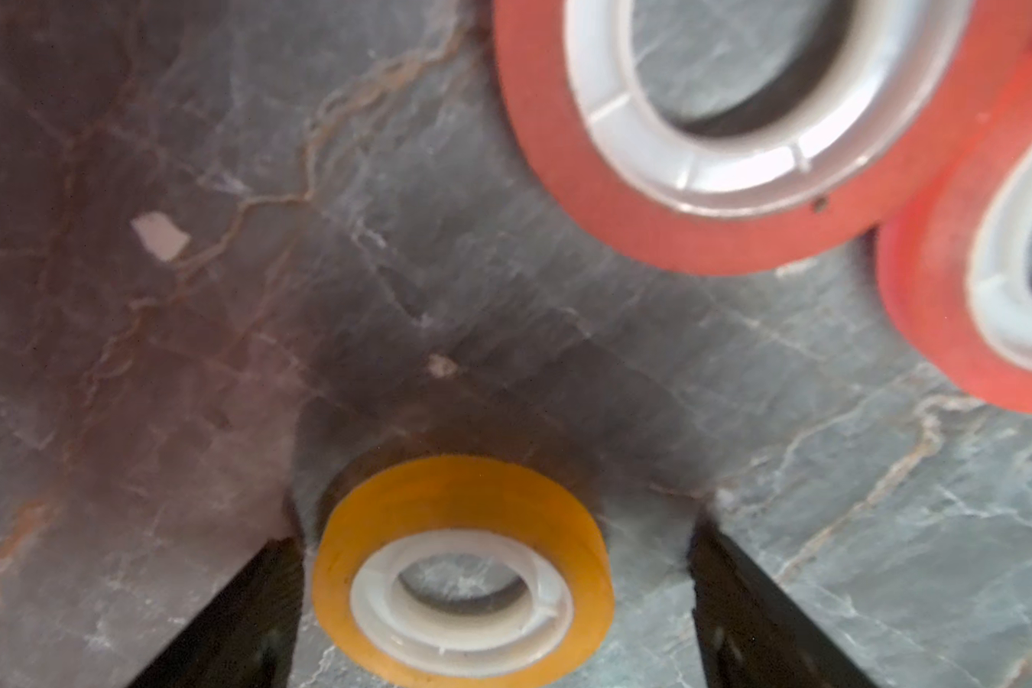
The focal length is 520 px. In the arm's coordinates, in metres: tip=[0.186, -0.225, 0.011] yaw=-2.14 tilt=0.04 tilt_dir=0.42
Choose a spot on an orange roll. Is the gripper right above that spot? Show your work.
Orange roll: pixel (458, 514)
Going straight down, the gripper lands at: (497, 550)
Gap right in the picture ≈ -0.005 m
Gap up in the picture ≈ 0.018 m
Picture right, in the arm's axes = (cos(yaw), sin(yaw)) = (cos(-2.14), sin(-2.14)) = (-0.539, -0.842)
Picture up, in the arm's axes = (-sin(yaw), cos(yaw)) = (0.842, -0.539)
Move = gap right × picture right + gap up × picture up = -0.005 × (-0.539, -0.842) + 0.018 × (0.842, -0.539) = (0.018, -0.005) m
Goal = tip + move = (0.186, -0.225) + (0.018, -0.005) = (0.204, -0.230) m
Distance to move = √(0.018² + (-0.005)²) = 0.019 m
Lined up (within 0.02 m)? 0.019 < 0.02, so yes
